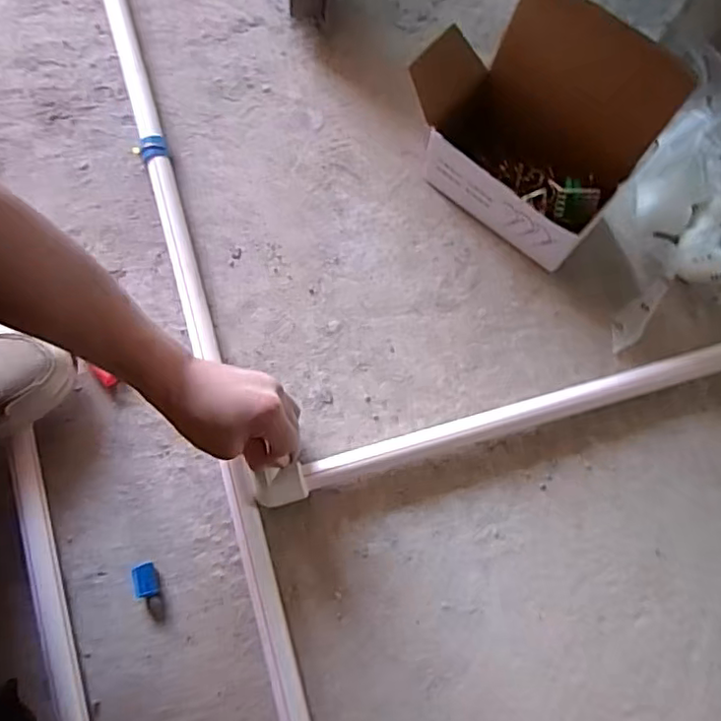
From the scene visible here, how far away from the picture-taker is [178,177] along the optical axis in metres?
0.678

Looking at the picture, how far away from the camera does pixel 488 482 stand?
1.930 ft

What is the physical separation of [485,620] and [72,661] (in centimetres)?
38.6

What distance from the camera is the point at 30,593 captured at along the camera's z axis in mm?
563

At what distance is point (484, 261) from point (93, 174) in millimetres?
453

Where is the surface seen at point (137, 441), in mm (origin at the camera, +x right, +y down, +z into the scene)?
(-226, 82, 599)

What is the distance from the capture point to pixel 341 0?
27.86 inches

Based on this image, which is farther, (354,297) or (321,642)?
(354,297)

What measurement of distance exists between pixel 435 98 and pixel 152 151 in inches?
12.53

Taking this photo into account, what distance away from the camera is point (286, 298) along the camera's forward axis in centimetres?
63.8

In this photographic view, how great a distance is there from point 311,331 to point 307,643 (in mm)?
304

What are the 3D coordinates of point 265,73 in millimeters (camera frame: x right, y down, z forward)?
(-114, -345, 712)

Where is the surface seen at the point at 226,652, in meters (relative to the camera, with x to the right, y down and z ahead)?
(-0.124, 0.270, 0.548)

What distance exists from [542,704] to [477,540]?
0.151 metres

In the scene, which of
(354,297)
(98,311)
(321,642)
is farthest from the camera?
(354,297)

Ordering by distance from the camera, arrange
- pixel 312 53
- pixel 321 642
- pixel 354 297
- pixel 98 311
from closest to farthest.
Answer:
pixel 98 311 < pixel 321 642 < pixel 354 297 < pixel 312 53

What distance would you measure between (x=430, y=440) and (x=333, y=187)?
1.009ft

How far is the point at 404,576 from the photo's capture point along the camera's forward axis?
22.21 inches

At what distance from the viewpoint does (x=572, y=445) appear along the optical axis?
592mm

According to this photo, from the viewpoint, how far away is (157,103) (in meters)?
0.701

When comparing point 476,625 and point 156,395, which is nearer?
point 156,395

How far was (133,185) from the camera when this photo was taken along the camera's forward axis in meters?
0.667
